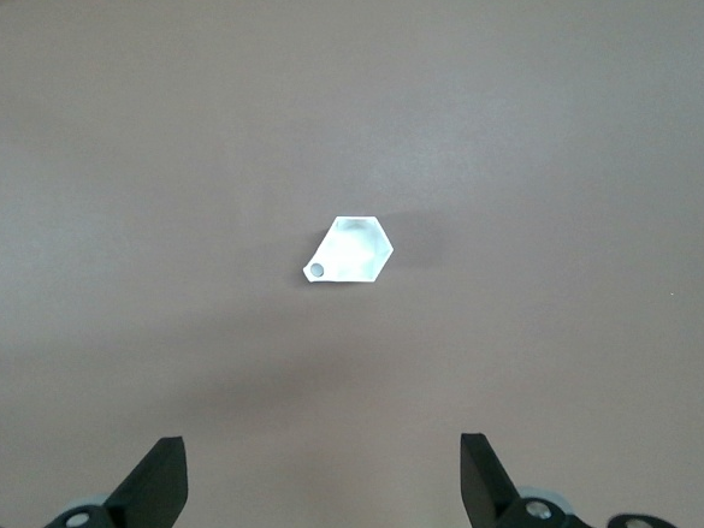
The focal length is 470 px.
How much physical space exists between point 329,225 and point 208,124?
21.5 cm

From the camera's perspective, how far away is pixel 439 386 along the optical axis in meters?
0.67

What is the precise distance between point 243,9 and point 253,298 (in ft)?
1.29

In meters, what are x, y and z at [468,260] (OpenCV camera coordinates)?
(0.163, -0.005, 0.651)

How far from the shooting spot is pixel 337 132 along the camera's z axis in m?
0.64

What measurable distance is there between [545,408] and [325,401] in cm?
32.1

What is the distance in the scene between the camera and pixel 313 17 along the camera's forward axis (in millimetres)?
624

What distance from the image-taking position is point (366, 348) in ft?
2.20

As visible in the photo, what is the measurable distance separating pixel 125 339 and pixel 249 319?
187mm

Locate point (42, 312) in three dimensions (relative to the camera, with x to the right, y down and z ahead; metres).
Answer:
(-0.454, 0.071, 0.678)

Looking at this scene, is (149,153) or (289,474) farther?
(289,474)

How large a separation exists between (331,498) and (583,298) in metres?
0.47

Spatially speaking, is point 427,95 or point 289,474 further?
point 289,474

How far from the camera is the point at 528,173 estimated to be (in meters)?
0.64

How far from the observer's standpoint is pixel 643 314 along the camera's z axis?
2.135 ft

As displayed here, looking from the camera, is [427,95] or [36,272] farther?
[36,272]

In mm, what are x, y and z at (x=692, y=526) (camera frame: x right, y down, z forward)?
(508, 391, 678)

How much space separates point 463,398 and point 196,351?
1.297ft

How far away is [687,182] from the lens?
630mm

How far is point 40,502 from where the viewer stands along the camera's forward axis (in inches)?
27.99

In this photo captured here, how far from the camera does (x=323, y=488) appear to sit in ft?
2.28
